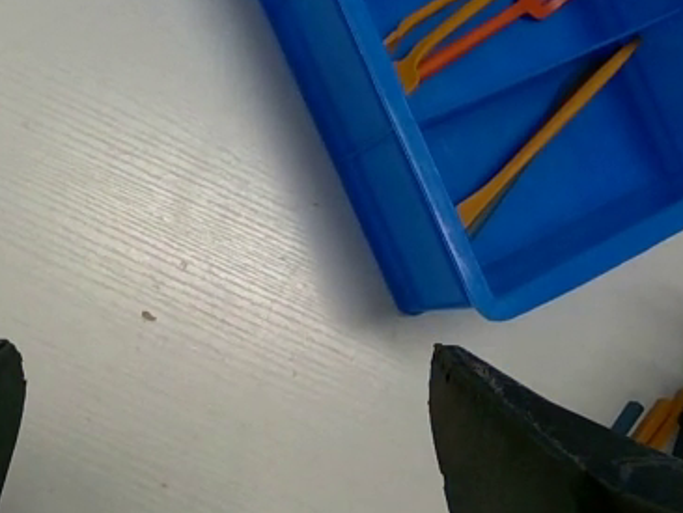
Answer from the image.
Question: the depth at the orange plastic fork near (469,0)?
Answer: Approx. 41.2 cm.

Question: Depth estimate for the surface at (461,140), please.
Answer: Approx. 40.3 cm.

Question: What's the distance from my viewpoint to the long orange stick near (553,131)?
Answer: Approx. 40.4 cm.

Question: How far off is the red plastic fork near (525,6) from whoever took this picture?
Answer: Approx. 42.1 cm.

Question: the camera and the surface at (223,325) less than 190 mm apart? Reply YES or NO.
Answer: NO.

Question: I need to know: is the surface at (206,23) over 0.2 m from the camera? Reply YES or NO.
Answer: YES.

